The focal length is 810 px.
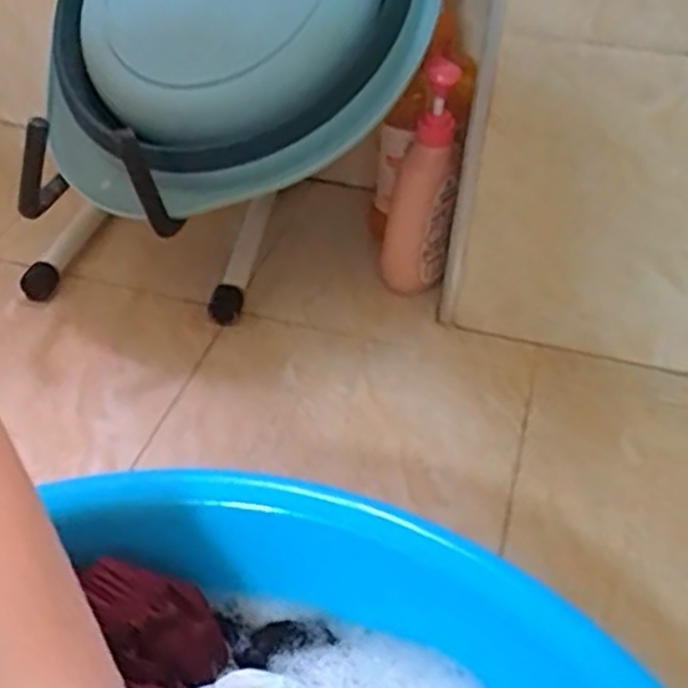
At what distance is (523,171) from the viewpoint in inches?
27.01

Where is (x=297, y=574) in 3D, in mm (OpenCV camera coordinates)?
(-25, 123, 432)

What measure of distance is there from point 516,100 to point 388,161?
0.686 ft

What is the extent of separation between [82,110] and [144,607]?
0.488 m

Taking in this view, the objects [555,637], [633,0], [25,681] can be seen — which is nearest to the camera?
[25,681]

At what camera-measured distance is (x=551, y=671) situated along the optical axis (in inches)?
14.88

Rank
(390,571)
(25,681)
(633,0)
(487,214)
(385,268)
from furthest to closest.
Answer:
(385,268) > (487,214) > (633,0) > (390,571) > (25,681)

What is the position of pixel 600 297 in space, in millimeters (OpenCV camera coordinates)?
(229, -41, 746)

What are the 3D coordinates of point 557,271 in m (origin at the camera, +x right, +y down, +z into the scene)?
(0.189, -0.064, 0.739)

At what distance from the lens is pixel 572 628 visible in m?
0.373

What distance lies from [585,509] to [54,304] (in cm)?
53.5

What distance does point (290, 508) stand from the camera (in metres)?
0.424

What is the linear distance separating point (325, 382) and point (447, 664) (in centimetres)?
35.3

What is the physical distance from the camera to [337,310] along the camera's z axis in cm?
81.2

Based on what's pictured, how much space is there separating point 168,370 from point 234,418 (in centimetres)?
9.6

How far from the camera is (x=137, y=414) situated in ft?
2.291

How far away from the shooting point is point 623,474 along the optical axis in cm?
66.8

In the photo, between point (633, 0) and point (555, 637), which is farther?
point (633, 0)

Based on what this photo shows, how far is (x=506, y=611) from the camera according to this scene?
391mm

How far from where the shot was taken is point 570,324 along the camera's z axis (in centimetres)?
76.5

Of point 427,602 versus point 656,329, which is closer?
point 427,602

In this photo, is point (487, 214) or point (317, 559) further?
point (487, 214)

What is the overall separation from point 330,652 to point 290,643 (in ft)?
0.071
